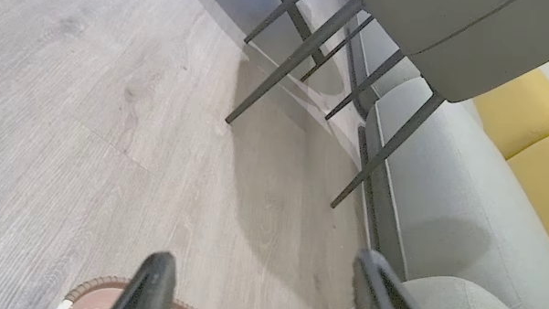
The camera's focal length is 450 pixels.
> Estimate, in the real 3D scene, the distance from point [57, 286] to point [269, 271]. Report lengths in inches. No need to be exact. Digits only.
17
> Tell me the distance from the viewpoint to point [149, 34]. Report lengths in inches. No need to be exact. Digits only.
43
> Give the depth of point [126, 180] relative to the camera. Report lengths in inches. No need to be exact. Digits only.
30
> does point [57, 286] exceed 29 in in distance from the camera
Yes or no?
No.
> If you measured from the camera, how much farther would point [518, 155] be than point [97, 230], in inches? No need to be exact. Digits only.
54
> Work out how far point [269, 271] is from the camera's viewpoint. Report lengths in inches. No need to be exact. Digits only.
35
> the camera and point [356, 109] less than 200 in apart? Yes or no?
Yes.
